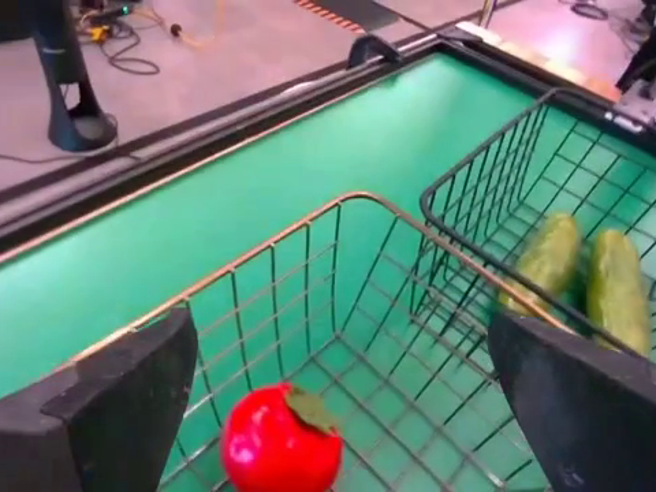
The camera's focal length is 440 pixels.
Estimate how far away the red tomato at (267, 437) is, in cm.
24.6
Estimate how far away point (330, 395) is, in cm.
32.4
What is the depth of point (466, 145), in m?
0.569
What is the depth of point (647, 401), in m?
0.063
